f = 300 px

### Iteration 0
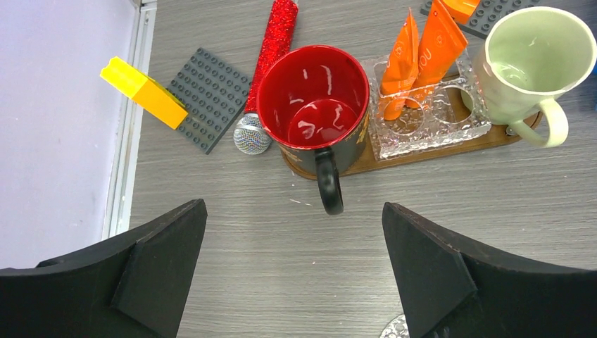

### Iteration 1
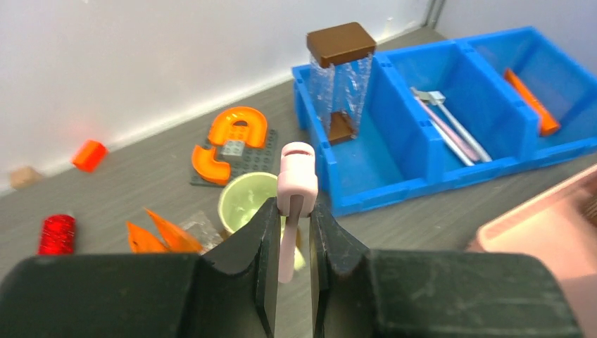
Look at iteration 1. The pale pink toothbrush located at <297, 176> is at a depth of 0.110m.
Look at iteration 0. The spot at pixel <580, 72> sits 0.265m from the camera.
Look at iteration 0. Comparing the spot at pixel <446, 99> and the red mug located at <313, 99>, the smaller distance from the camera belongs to the spot at pixel <446, 99>.
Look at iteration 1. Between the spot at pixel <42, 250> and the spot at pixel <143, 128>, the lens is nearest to the spot at pixel <42, 250>.
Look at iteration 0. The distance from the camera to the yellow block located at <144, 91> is 0.369m.
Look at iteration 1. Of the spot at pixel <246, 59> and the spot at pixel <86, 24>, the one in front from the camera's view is the spot at pixel <86, 24>.
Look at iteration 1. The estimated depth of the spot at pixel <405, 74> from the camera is 0.558m.
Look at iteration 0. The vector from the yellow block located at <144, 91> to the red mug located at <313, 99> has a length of 0.207m.
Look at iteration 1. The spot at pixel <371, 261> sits 0.035m from the camera.
